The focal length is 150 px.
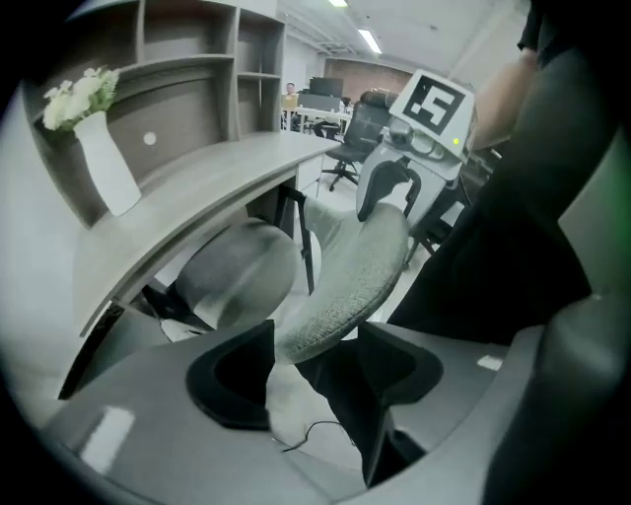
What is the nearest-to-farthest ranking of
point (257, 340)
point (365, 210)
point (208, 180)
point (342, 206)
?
point (257, 340), point (365, 210), point (208, 180), point (342, 206)

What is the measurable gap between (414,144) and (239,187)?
312 millimetres

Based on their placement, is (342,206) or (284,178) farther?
(342,206)

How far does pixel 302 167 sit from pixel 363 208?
0.377 meters

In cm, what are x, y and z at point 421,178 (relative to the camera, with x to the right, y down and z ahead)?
(12.5, -8.7, 14.5)

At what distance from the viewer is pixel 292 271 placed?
0.532 m

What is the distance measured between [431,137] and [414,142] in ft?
0.069

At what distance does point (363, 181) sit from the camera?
197 mm

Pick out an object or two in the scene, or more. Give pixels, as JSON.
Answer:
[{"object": "fabric backrest", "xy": [350, 282]}]

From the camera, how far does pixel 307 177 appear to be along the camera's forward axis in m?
0.543

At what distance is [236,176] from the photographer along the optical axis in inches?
11.96

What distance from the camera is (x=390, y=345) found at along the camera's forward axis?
5.6 cm

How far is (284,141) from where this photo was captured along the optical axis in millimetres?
505

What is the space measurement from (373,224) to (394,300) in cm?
93.6

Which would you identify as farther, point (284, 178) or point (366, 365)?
point (284, 178)

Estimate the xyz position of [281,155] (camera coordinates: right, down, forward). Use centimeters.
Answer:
(-10.6, -29.1, 40.0)

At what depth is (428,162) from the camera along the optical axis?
136 mm

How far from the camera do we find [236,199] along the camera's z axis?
0.320 meters
